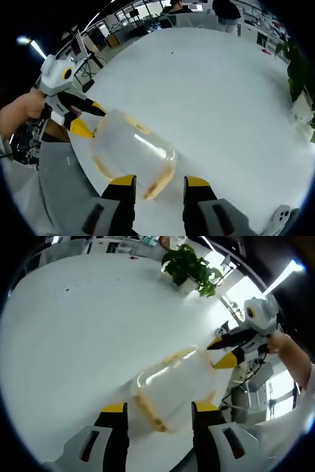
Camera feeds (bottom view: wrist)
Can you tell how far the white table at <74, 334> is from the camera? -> approximately 16.6 cm
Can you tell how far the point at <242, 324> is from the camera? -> approximately 19.9 cm
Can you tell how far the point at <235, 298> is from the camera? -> approximately 348.7 cm
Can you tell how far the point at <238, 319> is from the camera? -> approximately 239.9 cm
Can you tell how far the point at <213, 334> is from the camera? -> approximately 48.8 cm
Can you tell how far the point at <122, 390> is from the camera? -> approximately 17.8 cm
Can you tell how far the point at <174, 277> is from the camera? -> approximately 46.9 cm
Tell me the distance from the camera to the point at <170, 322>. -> approximately 34.1 cm
